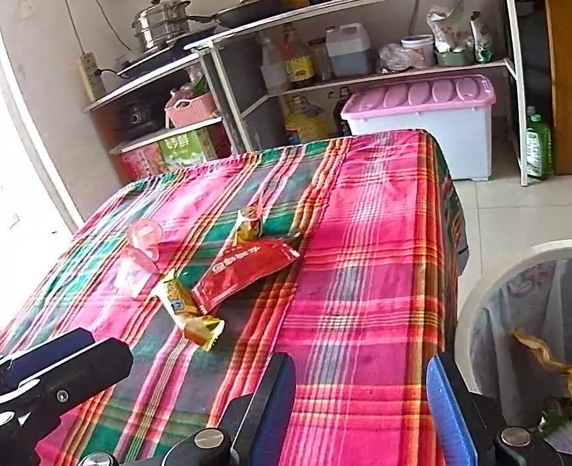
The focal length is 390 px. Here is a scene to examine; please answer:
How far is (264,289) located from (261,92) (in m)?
1.440

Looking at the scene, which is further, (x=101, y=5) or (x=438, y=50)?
(x=101, y=5)

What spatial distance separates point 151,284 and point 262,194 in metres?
0.178

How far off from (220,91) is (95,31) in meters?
0.865

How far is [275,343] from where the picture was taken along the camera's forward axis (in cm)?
27.5

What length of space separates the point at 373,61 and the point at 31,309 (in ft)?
4.743

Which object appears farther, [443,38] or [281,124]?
[281,124]

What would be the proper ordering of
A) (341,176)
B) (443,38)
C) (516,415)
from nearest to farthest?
(516,415)
(341,176)
(443,38)

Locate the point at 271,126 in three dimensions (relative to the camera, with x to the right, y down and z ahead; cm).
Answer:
(-7.6, -47.0, 168.8)

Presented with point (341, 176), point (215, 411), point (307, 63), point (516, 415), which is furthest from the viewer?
point (307, 63)

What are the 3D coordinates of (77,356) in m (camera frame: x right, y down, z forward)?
(-0.088, 0.047, 0.138)

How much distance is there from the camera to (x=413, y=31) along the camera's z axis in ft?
4.602

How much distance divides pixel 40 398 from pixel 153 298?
0.914 ft

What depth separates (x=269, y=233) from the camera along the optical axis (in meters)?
0.410

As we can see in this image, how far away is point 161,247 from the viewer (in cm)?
47.4

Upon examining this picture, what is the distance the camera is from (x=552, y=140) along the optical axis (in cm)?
110.8

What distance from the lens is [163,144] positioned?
166.0cm

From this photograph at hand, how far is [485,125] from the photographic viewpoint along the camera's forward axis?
113.5 cm

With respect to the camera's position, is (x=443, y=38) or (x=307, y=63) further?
(x=307, y=63)

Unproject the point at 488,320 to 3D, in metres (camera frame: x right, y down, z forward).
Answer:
(0.173, 0.074, 0.295)

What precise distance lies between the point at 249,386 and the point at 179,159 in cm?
157.3

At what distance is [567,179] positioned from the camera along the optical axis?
3.659 ft

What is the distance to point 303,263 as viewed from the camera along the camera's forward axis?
0.343 m
